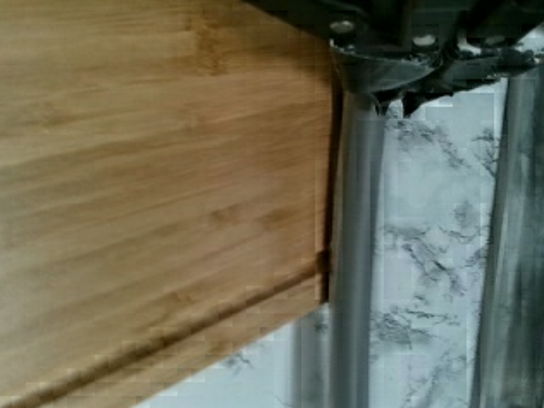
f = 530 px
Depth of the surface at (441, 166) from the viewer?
About 287 millimetres.

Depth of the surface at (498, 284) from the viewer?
About 336 millimetres.

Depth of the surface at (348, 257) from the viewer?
About 211 millimetres.

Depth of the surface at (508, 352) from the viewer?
About 345 millimetres.

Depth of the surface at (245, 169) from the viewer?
About 187 millimetres.

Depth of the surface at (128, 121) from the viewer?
About 160 millimetres.

